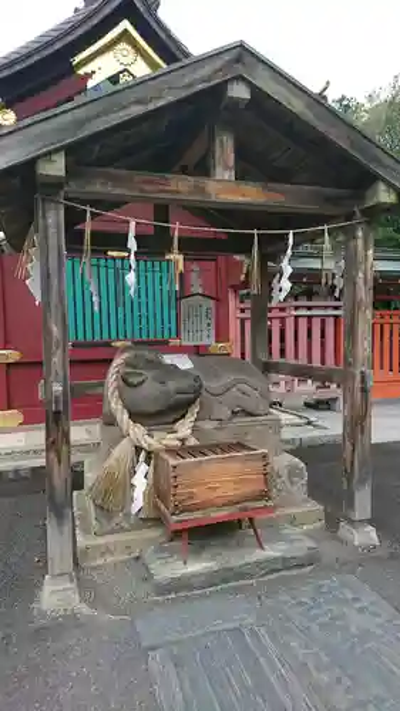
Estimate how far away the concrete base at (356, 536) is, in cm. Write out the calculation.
Edge pixels: (337, 533), (378, 537)
Actual size ≈ 31.8 cm
Size in the image = √((378 − 337)² + (537 − 533)²) = 41 px
Focal length ≈ 490 px
Distance from the camera = focal length × actual size ÷ size in the image = 490 × 31.8 ÷ 41 = 380.0 cm
